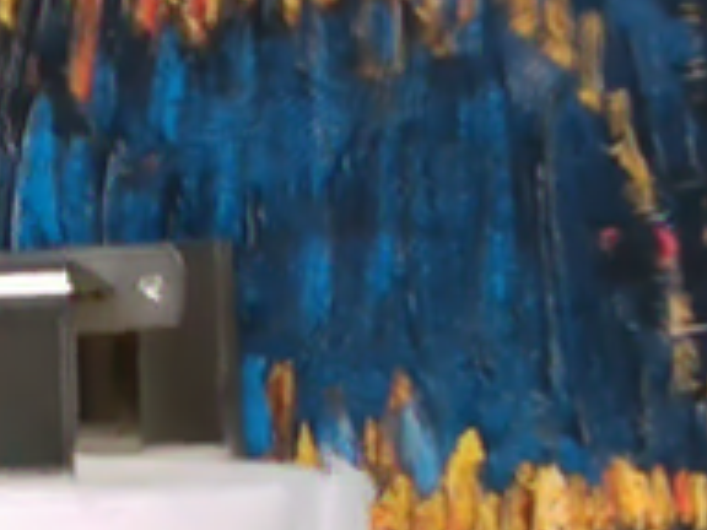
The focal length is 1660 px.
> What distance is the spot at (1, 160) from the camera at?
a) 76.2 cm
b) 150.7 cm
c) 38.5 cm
c
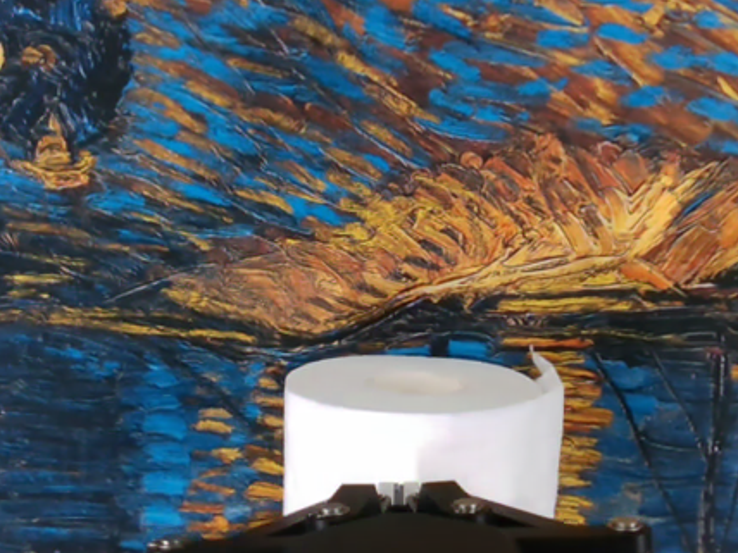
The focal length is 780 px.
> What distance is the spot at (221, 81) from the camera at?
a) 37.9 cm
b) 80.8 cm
a
